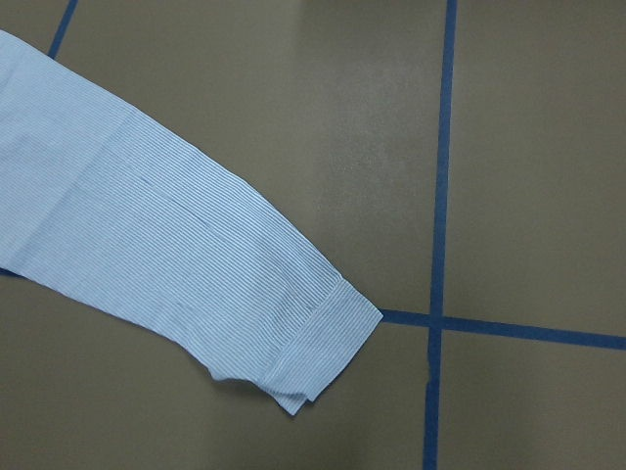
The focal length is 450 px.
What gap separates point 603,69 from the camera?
417 mm

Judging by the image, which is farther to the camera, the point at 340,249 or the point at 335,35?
the point at 335,35

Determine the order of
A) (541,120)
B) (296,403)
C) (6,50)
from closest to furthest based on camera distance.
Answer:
(296,403) < (541,120) < (6,50)

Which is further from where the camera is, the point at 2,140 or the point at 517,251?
the point at 2,140

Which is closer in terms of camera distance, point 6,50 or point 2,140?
point 2,140

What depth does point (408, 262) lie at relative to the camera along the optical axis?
368mm

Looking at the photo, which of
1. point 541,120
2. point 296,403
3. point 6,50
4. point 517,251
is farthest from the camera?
point 6,50

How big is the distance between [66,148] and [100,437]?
0.256m

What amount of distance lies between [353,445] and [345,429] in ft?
0.038

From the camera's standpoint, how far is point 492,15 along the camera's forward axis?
17.48 inches

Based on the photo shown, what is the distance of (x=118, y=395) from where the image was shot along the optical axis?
1.137ft

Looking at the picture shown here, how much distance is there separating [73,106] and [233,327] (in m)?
0.272

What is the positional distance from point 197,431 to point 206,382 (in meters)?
0.035

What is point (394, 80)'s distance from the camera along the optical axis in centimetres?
42.6

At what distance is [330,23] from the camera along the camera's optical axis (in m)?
0.453

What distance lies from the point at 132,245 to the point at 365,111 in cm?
23.9

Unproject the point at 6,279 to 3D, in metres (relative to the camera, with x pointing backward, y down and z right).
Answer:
(-0.384, 0.039, -0.262)

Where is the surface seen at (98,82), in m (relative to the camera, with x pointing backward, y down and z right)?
(-0.445, -0.149, -0.213)

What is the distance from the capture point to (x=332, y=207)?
15.32 inches

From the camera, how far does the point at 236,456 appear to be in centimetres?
32.8

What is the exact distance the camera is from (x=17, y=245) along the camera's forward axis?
392 mm

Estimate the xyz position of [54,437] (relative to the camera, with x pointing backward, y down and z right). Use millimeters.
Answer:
(-339, 153, -196)

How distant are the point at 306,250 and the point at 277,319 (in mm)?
61
